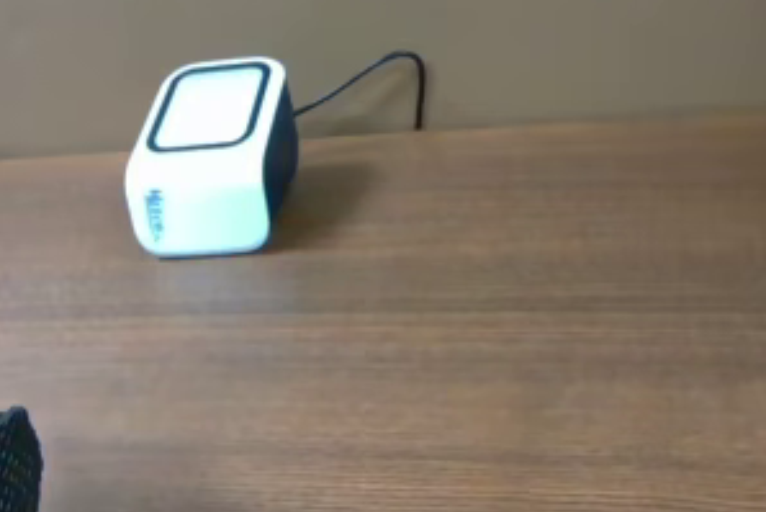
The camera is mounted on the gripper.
Width across the white barcode scanner, please. Round it.
0.10 meters
